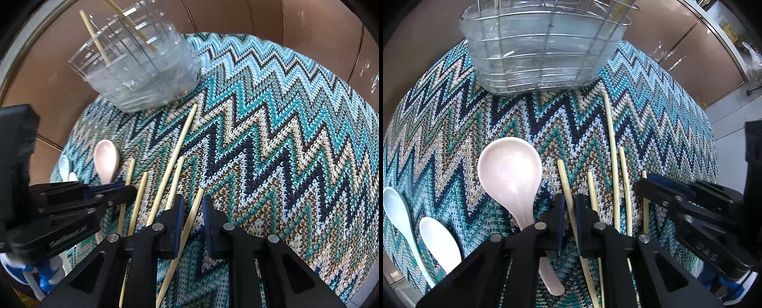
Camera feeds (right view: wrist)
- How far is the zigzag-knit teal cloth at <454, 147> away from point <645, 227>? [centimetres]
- 21.4 centimetres
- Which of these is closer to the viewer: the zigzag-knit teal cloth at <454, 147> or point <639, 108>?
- the zigzag-knit teal cloth at <454, 147>
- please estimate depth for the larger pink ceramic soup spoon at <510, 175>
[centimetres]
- 10.3 centimetres
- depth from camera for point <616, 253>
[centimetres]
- 5.6 centimetres
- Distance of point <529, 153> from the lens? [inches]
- 4.1 inches
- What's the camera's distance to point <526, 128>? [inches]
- 5.1 inches
